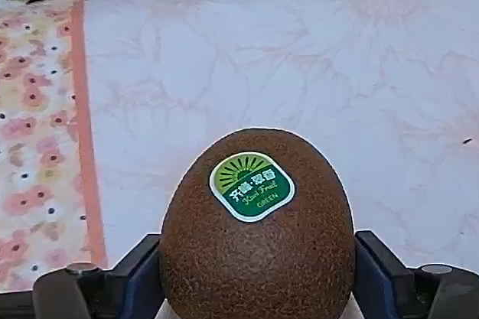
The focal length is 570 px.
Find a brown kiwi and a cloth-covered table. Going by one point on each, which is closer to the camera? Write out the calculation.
Brown kiwi: pixel (257, 265), depth: about 12.9 cm
Cloth-covered table: pixel (340, 59), depth: about 25.4 cm
Compare the depths: 12.9 < 25.4
Closer to the camera: brown kiwi
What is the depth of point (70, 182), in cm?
20.8
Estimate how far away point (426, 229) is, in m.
0.213
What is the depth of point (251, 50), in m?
0.251
